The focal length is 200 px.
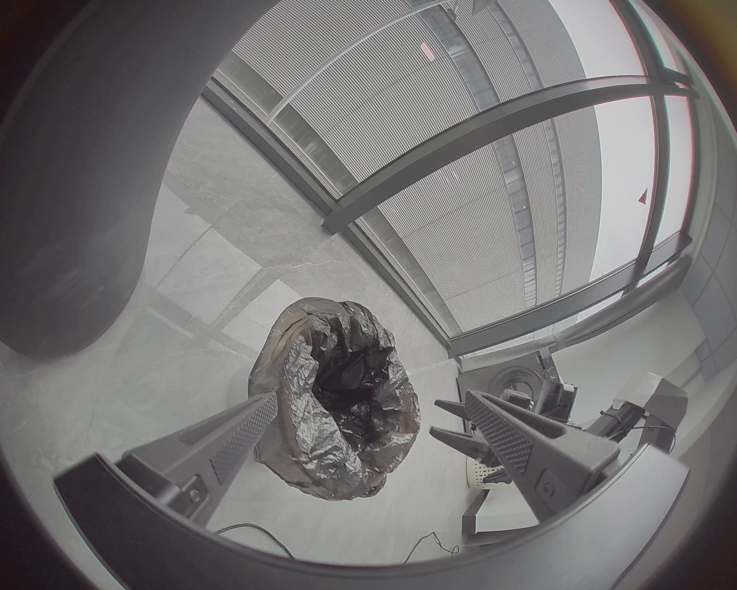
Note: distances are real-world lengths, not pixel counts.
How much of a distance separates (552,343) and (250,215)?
2126 millimetres

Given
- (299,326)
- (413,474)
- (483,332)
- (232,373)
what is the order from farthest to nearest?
(483,332), (413,474), (232,373), (299,326)

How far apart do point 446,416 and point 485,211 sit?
1.205m

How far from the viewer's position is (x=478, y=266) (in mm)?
1043

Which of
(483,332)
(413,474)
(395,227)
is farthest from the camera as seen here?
(483,332)

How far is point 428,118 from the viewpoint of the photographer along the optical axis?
544 mm

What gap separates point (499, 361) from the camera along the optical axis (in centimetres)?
152.7

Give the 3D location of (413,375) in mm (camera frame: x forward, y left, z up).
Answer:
(942, -213, -394)

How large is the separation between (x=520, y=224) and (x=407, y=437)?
1045 mm

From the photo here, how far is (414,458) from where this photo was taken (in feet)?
2.189

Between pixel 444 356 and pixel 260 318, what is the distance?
145.5cm

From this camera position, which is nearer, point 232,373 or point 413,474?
point 232,373

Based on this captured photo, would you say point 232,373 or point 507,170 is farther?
point 507,170

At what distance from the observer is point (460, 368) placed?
5.717 feet

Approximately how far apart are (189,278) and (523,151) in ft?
3.706

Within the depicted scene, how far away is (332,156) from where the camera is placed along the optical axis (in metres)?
0.683

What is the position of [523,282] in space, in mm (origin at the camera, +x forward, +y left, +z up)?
(1097, -992, 90)

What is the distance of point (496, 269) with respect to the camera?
3.416 ft

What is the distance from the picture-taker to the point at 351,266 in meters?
0.832

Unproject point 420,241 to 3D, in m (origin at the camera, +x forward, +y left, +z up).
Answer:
(0.954, -0.249, 0.271)

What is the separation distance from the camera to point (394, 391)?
0.893ft

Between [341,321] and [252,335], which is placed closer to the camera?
[341,321]

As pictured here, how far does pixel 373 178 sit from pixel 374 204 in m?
0.109
